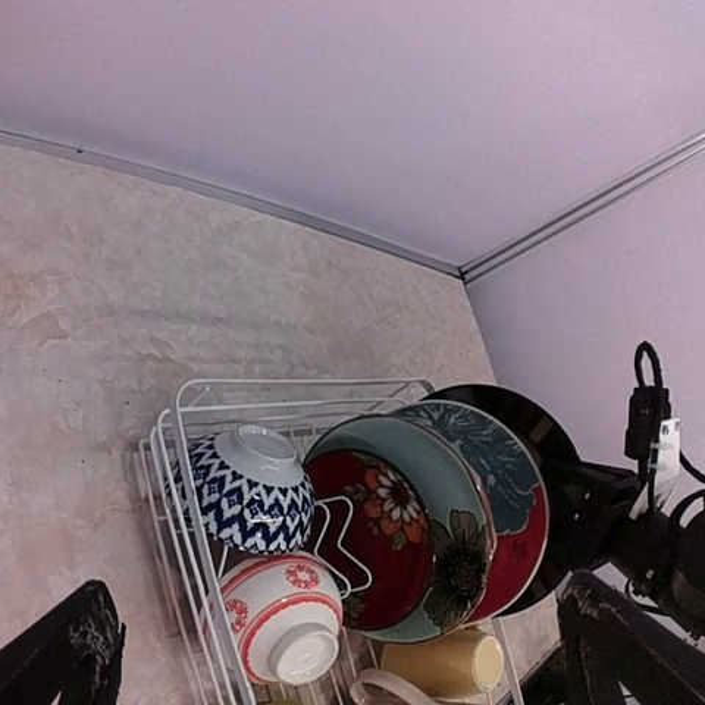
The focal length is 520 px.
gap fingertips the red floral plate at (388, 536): 32.1 centimeters
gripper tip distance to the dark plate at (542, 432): 37.3 centimeters
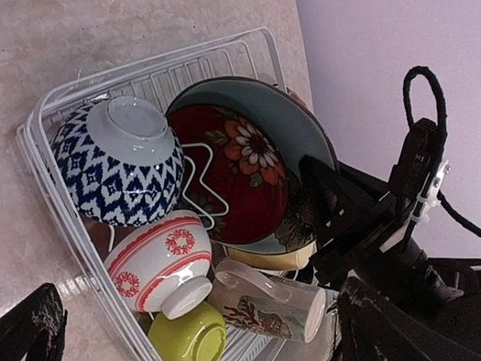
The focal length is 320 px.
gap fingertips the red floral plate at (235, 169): 21.7 centimeters
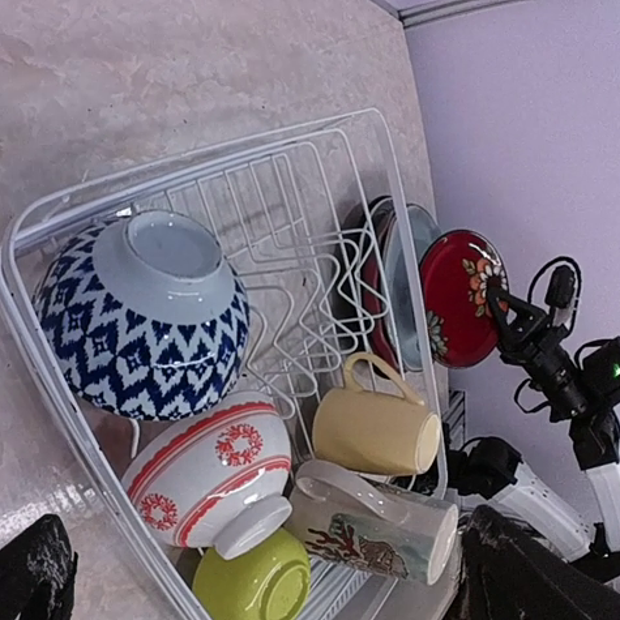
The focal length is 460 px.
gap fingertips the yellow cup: 31.3 centimeters
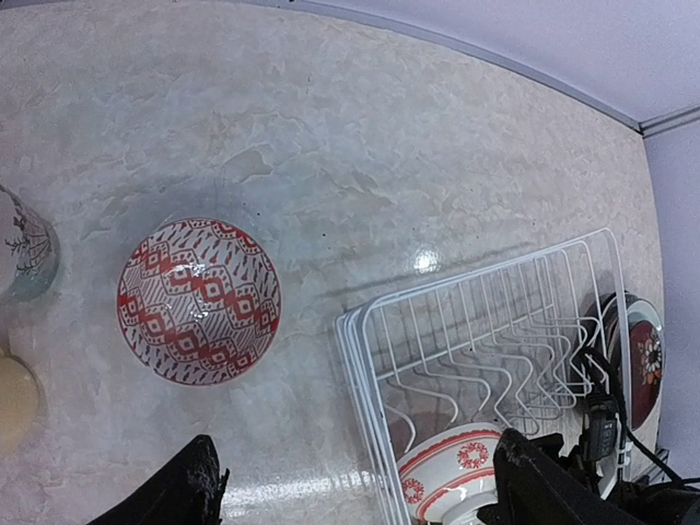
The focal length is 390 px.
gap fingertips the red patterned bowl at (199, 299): 19.3 centimeters
